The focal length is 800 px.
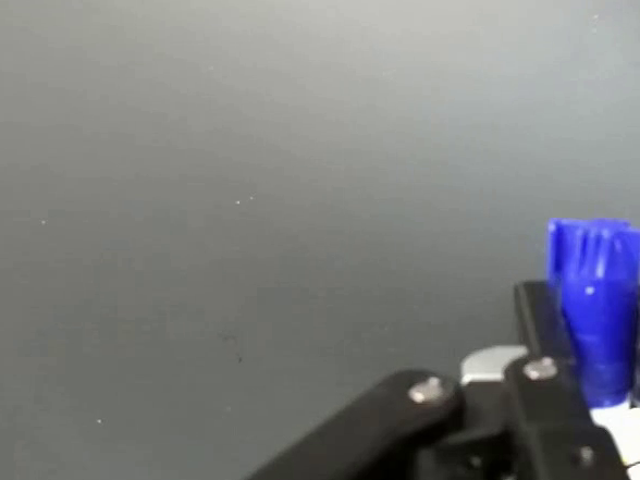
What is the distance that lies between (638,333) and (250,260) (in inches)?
11.40

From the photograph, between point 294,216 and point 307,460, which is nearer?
point 307,460

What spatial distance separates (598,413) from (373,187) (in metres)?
0.253

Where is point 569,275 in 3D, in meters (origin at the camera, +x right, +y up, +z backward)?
(0.052, -0.008, -0.161)

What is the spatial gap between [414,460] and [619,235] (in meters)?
0.070

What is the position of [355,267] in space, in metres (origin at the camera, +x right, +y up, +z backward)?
(0.019, -0.014, -0.409)

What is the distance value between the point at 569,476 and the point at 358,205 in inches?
12.57

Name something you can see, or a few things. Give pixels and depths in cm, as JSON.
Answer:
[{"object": "blue cap", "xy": [601, 314], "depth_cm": 15.6}]

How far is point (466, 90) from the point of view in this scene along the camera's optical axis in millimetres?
385

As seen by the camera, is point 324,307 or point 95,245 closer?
point 324,307

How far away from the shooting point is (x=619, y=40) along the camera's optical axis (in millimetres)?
361

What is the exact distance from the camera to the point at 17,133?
0.459m

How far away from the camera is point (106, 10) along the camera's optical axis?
0.438 meters

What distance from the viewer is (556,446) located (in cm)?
9.6

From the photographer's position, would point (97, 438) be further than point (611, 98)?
Yes

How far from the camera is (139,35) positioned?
43.4cm

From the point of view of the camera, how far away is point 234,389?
0.435 m

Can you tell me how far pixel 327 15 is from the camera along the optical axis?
40.3cm
